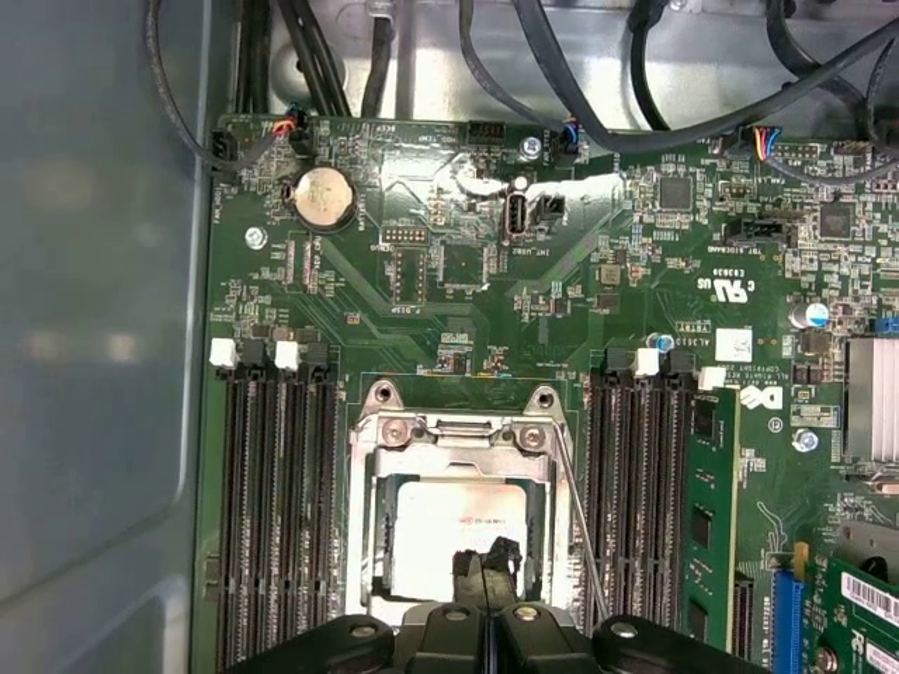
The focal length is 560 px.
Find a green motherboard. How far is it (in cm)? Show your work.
Position in the image: (497, 277)
Edge pixels: (204, 394), (846, 394)
Span in pixels = 846 - 204 = 642 px
Physical span ≈ 22.6 cm
Distance = focal length * physical span / span in pixels = 560 * 22.6 / 642 = 19.7 cm
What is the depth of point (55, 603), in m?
0.13
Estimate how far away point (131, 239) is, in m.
0.15
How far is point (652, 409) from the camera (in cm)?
19.1
